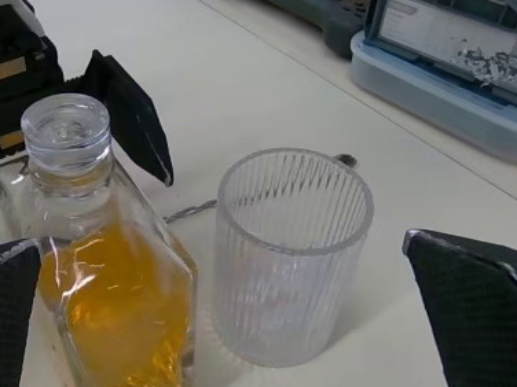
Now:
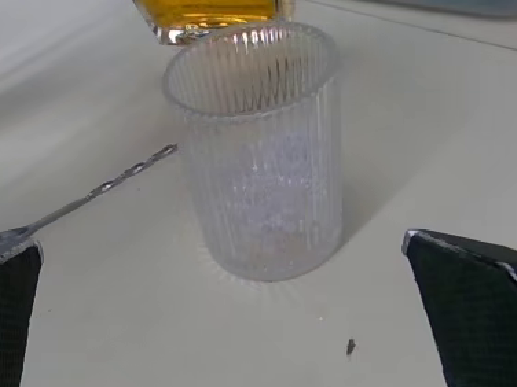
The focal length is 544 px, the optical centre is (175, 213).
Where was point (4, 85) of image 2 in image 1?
hidden
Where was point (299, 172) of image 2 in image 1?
[315, 293]
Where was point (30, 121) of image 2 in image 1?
hidden
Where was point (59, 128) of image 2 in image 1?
hidden
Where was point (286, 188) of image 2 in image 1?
[300, 303]
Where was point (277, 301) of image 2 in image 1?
[265, 385]
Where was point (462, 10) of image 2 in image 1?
[473, 142]
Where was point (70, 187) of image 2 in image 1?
hidden
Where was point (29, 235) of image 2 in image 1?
hidden
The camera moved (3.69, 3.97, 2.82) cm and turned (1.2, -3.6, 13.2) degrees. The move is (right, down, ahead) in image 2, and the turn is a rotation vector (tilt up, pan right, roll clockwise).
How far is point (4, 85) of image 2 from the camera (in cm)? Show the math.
Match in image 1: hidden, so can't triangulate
Estimated depth: about 43.9 cm
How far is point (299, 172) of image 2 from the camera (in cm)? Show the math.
Match in image 1: (315, 293)
Lens distortion: small
With the camera's turn undone = (315, 293) rotated by (-1.2, 3.6, -13.2) degrees = (369, 267)
Disparity in y = 267 - 172 = 95 px
Pixels from centre = 267 - 213 = 54 px
Depth = (focal length * move down - pixels from centre * move ahead) / disparity = (544 * 3.97 - 54 * 2.82) / 95 = (2159.68 - 152.28) / 95 = 2007.4 / 95 = 21.1 cm
